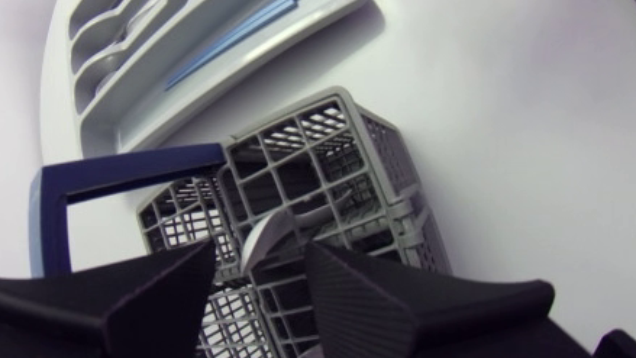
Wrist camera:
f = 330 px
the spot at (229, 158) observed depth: 14.6 cm
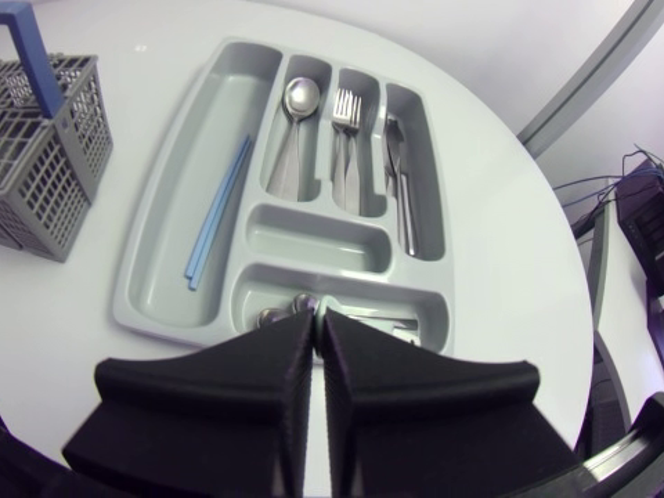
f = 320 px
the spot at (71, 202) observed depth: 20.4 cm
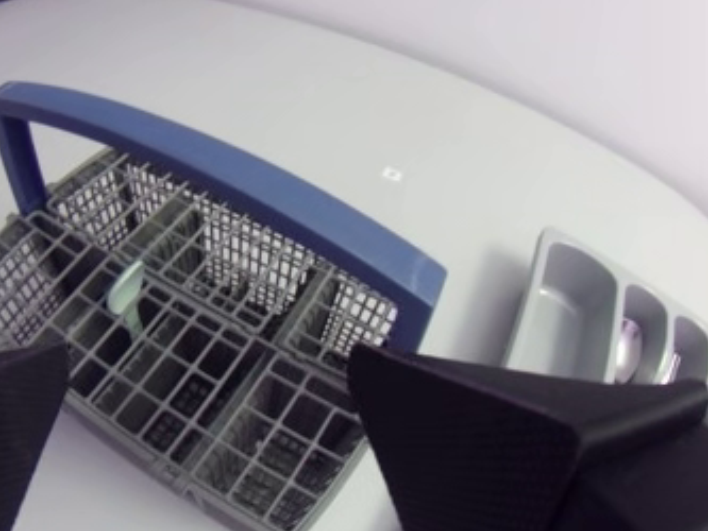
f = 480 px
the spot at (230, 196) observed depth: 14.0 cm
